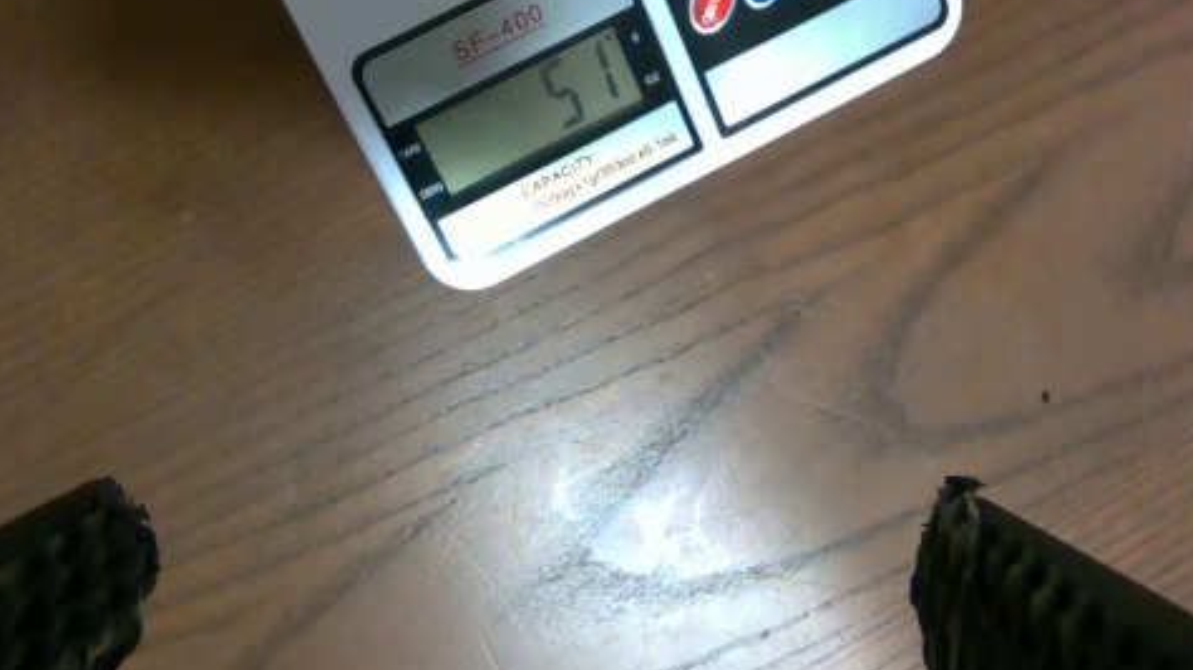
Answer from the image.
**Question:** The display — how long is it, in inches?
**Answer:** around 2.0 in

**Question:** Range to the display, in inches?
**Answer:** Around 7.5 in.

**Question:** Can I get the width of the display, in inches?
**Answer:** About 0.7 in.

**Question:** Next, the distance between the white digital scale near x=592, y=1 and the display near x=534, y=109. Report lengths in inches.
**Answer:** Looks like 1.1 in.

